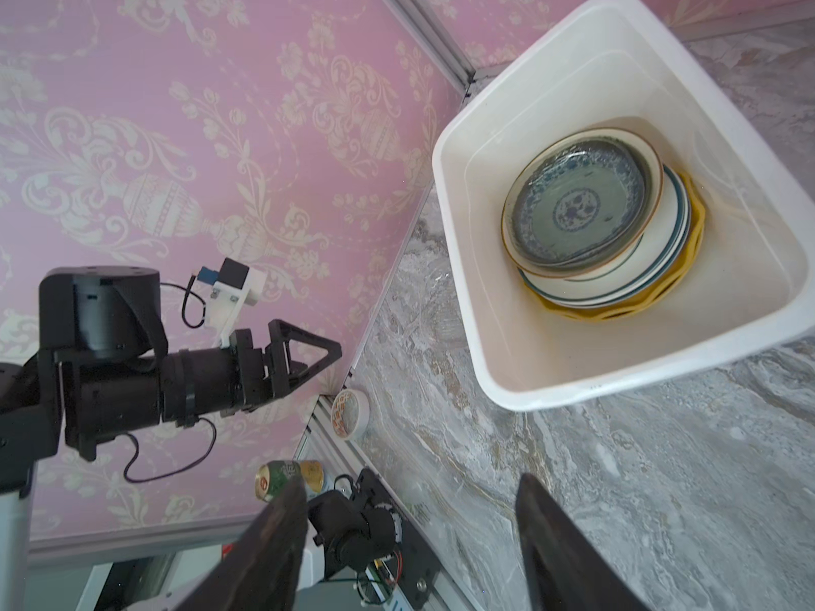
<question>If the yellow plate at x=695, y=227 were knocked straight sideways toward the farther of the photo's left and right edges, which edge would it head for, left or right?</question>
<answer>left</answer>
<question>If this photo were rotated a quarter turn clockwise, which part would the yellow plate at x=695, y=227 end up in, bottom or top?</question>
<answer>bottom</answer>
